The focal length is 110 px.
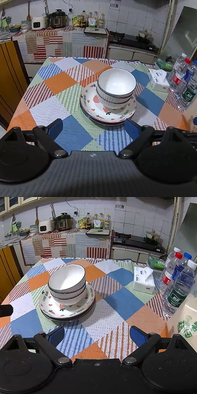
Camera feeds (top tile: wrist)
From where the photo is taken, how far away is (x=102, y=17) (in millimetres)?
1350

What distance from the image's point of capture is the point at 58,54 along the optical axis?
4.388ft

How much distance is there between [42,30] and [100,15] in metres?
0.871

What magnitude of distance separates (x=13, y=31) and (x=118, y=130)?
1.962 meters

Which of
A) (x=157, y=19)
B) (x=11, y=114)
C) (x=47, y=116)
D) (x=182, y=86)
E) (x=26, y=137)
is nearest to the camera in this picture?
(x=26, y=137)

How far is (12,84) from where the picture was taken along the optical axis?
20.61 inches

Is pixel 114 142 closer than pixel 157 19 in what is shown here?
Yes

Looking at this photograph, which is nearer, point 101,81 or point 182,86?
point 101,81

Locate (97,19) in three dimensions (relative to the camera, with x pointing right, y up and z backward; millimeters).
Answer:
(5, 1136, -1349)

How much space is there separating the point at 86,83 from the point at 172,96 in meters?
0.459

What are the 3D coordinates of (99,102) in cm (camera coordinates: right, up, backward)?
(0.2, -1.5, -40.6)

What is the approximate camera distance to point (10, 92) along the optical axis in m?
0.507

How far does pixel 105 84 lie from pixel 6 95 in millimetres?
552

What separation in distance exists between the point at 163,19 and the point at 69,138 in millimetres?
1838

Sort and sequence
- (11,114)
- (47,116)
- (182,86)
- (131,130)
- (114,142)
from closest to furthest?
(131,130), (114,142), (47,116), (182,86), (11,114)

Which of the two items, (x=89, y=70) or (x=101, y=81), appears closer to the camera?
(x=101, y=81)

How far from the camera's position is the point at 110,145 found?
0.322 meters

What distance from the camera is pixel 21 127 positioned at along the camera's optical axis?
31.1 cm

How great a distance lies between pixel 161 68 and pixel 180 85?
177mm

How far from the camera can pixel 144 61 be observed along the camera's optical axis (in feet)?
4.788

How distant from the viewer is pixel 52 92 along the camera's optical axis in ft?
1.457

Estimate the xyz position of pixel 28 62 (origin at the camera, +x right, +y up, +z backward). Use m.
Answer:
(-1.014, 0.514, -1.357)

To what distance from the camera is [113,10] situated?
1.287 metres
